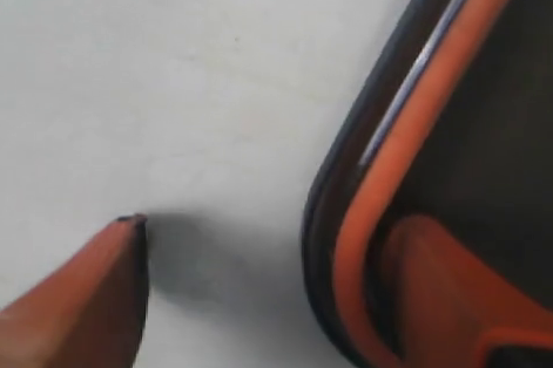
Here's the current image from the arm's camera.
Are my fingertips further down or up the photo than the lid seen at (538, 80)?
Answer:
down
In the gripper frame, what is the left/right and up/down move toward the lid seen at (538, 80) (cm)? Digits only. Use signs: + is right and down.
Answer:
[5.5, -3.4]
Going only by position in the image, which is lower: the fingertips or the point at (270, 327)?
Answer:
the point at (270, 327)
